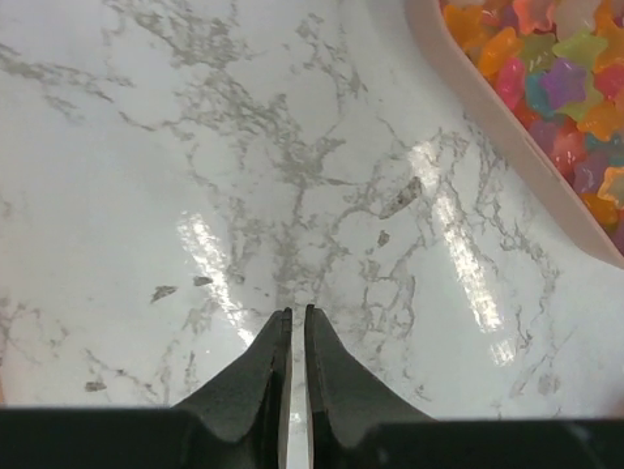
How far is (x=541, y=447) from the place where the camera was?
0.106ft

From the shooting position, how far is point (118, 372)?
25.7 centimetres

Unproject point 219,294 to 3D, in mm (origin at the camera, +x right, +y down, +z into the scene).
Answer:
(-46, 30, 254)

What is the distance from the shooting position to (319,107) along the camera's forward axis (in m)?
0.242

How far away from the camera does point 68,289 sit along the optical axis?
246 millimetres

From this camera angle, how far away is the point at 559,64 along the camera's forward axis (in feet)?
0.744

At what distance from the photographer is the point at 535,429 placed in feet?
0.109

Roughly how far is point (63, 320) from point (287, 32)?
176mm

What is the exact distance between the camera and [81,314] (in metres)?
0.249

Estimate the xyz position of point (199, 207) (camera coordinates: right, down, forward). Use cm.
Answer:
(-5.4, -1.3, 24.5)

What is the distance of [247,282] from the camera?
0.834ft

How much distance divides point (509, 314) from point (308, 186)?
12.7 centimetres

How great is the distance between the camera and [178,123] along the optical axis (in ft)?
0.779

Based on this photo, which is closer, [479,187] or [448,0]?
[448,0]

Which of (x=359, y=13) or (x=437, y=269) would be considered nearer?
(x=359, y=13)

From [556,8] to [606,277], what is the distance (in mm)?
138

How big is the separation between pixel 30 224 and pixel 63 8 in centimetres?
9.8

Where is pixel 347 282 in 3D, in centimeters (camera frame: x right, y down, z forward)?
(1.8, 2.5, 25.9)

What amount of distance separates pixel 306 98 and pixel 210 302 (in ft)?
0.358

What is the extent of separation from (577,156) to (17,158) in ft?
0.848

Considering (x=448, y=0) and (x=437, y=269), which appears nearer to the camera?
(x=448, y=0)
